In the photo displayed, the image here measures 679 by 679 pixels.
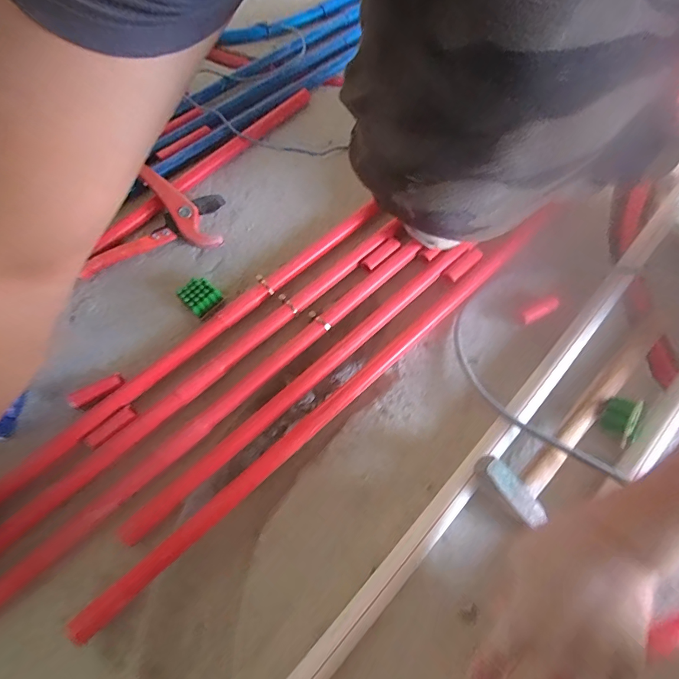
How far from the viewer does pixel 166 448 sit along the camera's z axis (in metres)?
0.418

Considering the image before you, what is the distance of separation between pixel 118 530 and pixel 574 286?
1.929 feet

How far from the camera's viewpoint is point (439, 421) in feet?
1.445

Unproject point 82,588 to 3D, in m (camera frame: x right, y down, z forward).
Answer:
(-0.243, 0.236, 0.381)

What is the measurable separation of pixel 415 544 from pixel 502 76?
0.360m

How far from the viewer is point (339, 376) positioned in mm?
474

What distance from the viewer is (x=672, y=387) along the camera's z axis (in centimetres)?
44.3

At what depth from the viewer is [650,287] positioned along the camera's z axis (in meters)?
0.491

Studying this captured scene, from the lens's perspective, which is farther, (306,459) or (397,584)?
(306,459)

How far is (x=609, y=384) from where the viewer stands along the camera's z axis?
43.6cm

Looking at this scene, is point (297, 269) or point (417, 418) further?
point (297, 269)

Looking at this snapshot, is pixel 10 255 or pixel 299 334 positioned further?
pixel 299 334

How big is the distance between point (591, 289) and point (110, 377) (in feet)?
1.925

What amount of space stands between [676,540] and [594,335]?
252 millimetres

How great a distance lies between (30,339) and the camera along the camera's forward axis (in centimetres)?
27.9

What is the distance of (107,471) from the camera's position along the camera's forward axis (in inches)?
16.10

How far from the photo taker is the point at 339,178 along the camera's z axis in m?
0.582

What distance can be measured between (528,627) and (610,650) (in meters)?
0.051

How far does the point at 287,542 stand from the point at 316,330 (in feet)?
0.740

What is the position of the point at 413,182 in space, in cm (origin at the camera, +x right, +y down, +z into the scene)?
(3.3, -6.9, 17.8)

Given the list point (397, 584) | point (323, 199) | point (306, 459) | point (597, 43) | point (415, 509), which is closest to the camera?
point (597, 43)

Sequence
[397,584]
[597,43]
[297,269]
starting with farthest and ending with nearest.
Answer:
[297,269]
[397,584]
[597,43]

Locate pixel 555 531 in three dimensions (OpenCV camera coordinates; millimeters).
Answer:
(167, 149, 311)
